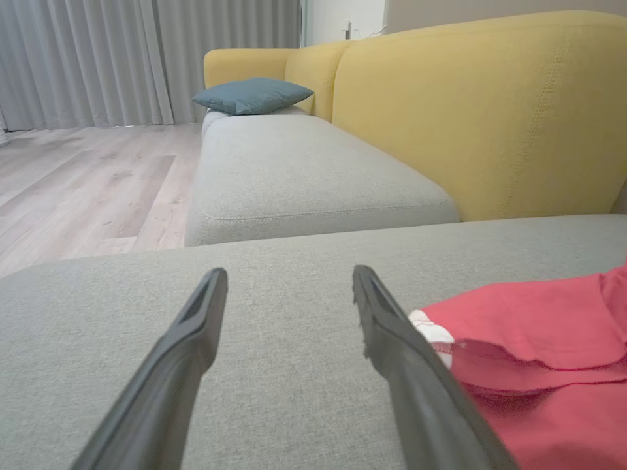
1. Given the spot at pixel <172, 39> and the spot at pixel <255, 230>, return the one farther from the camera.
A) the spot at pixel <255, 230>
B) the spot at pixel <172, 39>
B) the spot at pixel <172, 39>
2. What distance is the spot at pixel <368, 104> from the camera at?
A) 42cm
B) 84cm
C) 59cm
D) 119cm
D) 119cm
3. The spot at pixel <296, 381> vs the spot at pixel <127, 194>, which is nearer the lens?
A) the spot at pixel <296, 381>
B) the spot at pixel <127, 194>
A) the spot at pixel <296, 381>
4. What distance separates the spot at pixel <104, 182> from the camera?
A) 87cm
B) 171cm
B) 171cm
5. Give the depth of the spot at pixel <339, 423> relative to the camera.
A) 9cm
B) 20cm
B) 20cm
